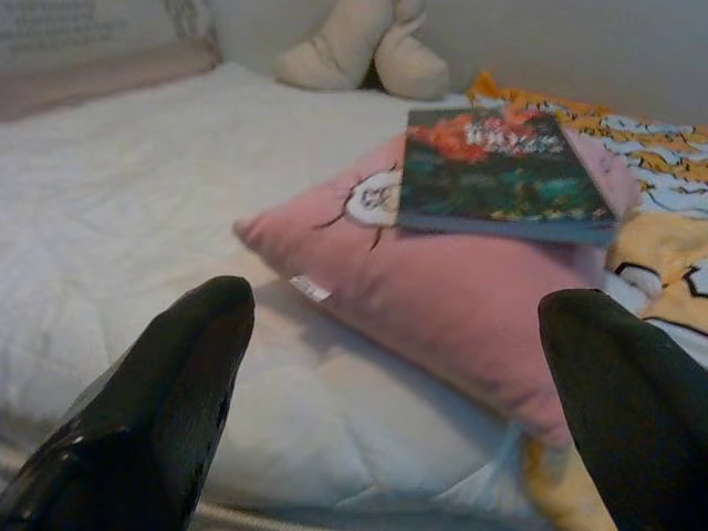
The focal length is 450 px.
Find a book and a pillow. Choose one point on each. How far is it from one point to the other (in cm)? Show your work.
Book: pixel (500, 172), depth ≈ 35.1 cm
Pillow: pixel (446, 299), depth ≈ 29.2 cm
Difference in the image plane ≈ 10.9 cm
Depth difference = 35.1 - 29.2 = 5.9 cm
Straight-line distance = √(difference in the image plane² + depth difference²) = √(10.9² + 5.9²) = 12.4 cm
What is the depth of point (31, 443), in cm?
33.5
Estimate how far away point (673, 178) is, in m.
0.780
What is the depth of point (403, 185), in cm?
33.8
